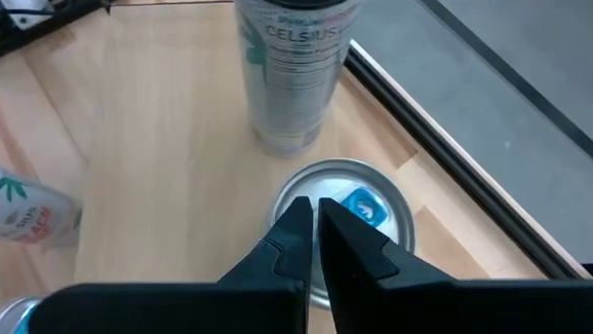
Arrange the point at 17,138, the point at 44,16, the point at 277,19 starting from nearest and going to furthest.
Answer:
1. the point at 277,19
2. the point at 17,138
3. the point at 44,16

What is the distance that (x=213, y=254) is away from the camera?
23.8 cm

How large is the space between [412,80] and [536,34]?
70.7 cm

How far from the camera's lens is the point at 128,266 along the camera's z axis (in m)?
0.232

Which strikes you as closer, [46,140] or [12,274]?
[12,274]

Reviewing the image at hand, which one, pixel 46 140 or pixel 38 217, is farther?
pixel 46 140

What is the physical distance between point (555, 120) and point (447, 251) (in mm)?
1447

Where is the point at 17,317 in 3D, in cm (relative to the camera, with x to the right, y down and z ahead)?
(-19.3, 10.4, 22.8)

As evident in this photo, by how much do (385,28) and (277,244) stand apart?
5.591ft

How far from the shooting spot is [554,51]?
62.01 inches

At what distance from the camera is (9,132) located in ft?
1.345

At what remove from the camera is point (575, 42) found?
62.95 inches

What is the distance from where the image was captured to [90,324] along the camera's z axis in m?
0.034

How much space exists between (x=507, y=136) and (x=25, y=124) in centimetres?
158.7

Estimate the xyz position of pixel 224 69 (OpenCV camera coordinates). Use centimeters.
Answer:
(-6.4, -8.6, 29.1)

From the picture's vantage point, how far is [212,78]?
28.7cm

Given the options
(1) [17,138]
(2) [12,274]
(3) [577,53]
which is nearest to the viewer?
(2) [12,274]

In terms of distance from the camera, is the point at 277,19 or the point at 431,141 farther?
the point at 431,141

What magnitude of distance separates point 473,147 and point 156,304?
1.542 m

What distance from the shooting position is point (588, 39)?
1.609 metres

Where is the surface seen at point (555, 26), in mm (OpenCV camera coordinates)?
(1275, -692, 1630)

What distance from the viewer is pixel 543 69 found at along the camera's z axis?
1.538 meters

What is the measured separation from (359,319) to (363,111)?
405 mm
